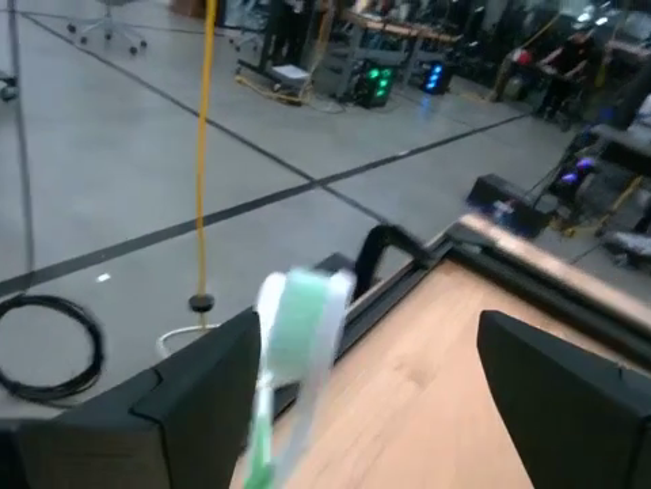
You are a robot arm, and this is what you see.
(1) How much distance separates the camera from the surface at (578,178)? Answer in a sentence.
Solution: From the lens, the surface at (578,178) is about 3.78 m away.
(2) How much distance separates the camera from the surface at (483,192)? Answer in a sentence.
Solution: From the lens, the surface at (483,192) is about 3.03 m away.
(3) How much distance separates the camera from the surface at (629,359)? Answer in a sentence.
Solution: From the lens, the surface at (629,359) is about 0.46 m away.
